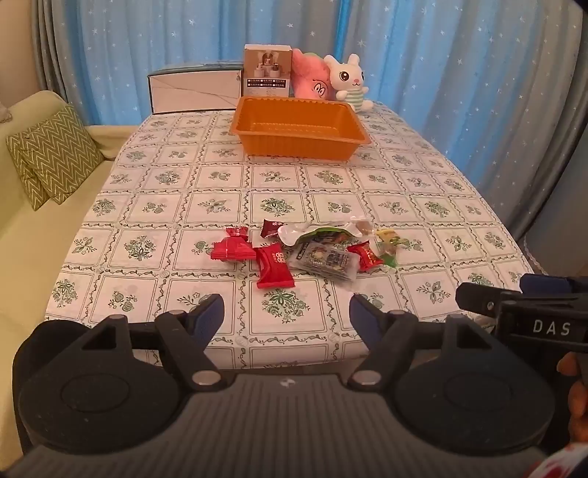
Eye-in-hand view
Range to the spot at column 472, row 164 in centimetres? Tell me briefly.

Maybe 109.9 centimetres.

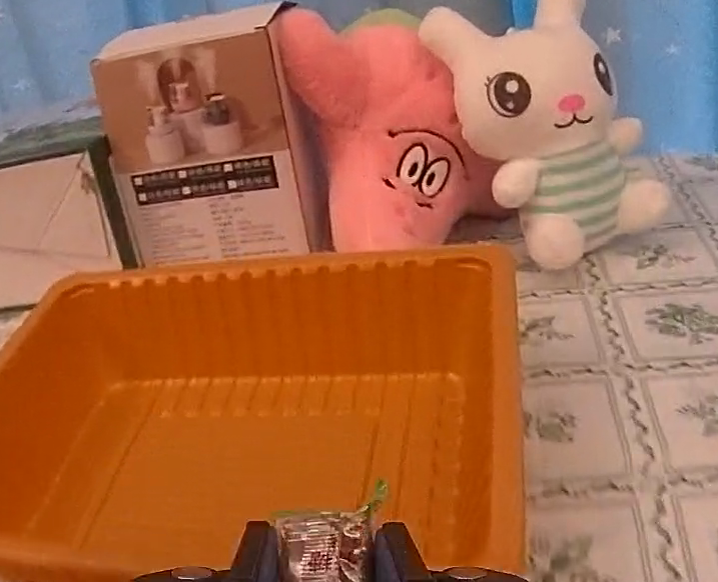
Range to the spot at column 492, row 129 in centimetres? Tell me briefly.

Maybe 47.8 centimetres.

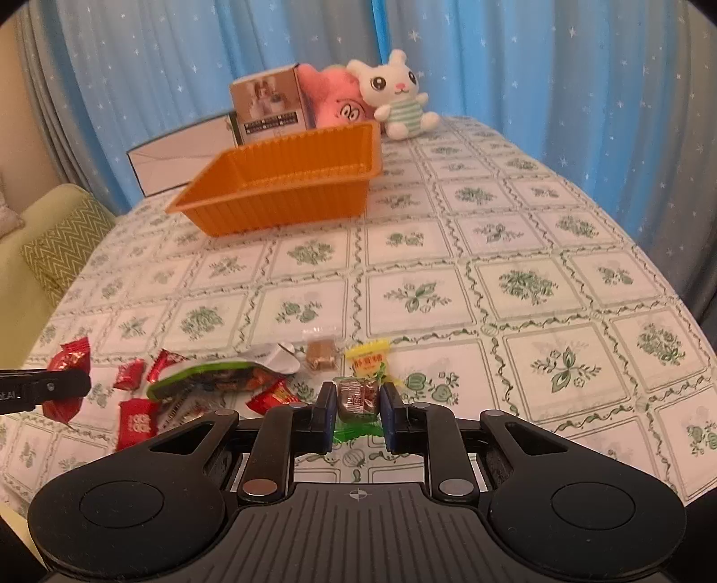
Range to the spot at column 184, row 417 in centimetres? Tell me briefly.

Maybe 20.2 centimetres.

